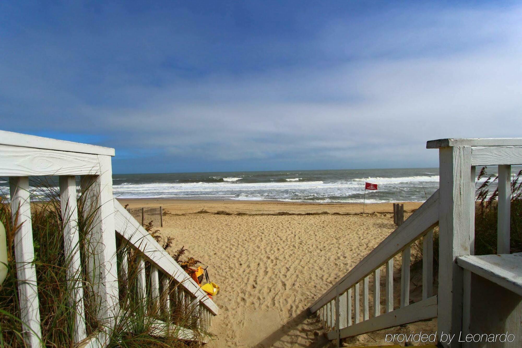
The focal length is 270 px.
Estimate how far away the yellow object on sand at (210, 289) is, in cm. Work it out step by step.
Opposite edges: (204, 284), (216, 294)
Actual size: about 26.7 cm
Size in pixels = sqrt((216 - 204)^2 + (294 - 284)^2) = 16 px
Depth = focal length * actual size / size in pixels = 270 * 26.7 / 16 = 450.6 cm
